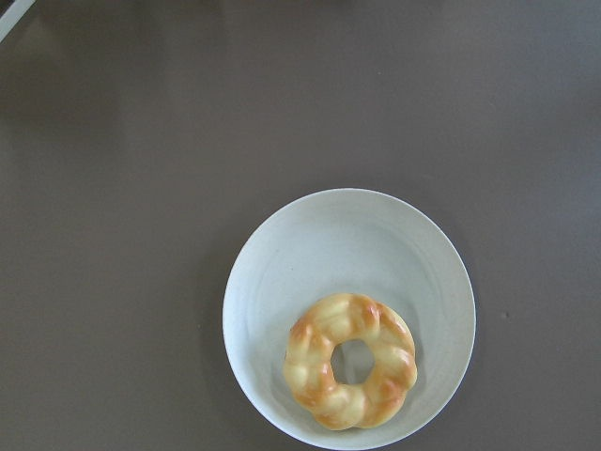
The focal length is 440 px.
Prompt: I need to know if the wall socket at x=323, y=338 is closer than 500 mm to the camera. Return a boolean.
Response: Not in the image

Prompt: Work out how far the point at x=545, y=410 is from the point at x=423, y=143. Answer in mm. Leave out the unit.
Response: 252

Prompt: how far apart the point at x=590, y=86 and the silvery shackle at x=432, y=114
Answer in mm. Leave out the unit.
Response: Not found

Prompt: Point to the round off-white plate, then give the depth in mm.
Response: x=329, y=243, 371 mm

Prompt: Next, the distance between the point at x=194, y=60 and the point at x=394, y=285. Answer in mm. Leave out the unit.
Response: 260

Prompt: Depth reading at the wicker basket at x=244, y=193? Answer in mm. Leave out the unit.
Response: No wicker basket visible

